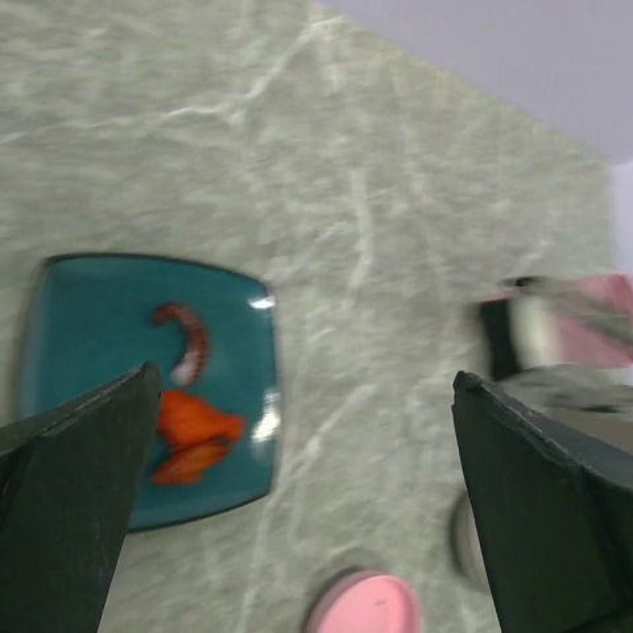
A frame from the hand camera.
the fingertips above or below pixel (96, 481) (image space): Above
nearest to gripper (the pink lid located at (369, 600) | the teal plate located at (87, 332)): The teal plate
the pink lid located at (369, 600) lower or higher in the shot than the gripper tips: Lower
